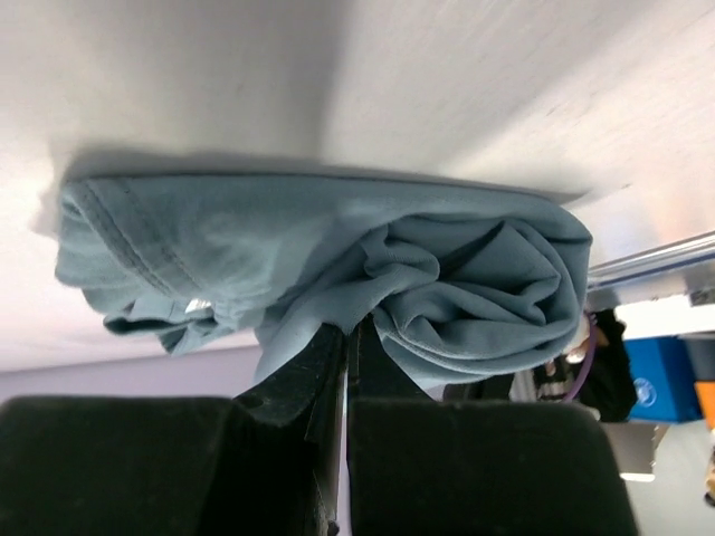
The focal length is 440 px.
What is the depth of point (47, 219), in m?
0.113
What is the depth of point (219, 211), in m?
0.106
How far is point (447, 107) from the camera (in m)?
0.086
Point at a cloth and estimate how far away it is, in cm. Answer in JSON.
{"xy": [467, 276], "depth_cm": 15.8}
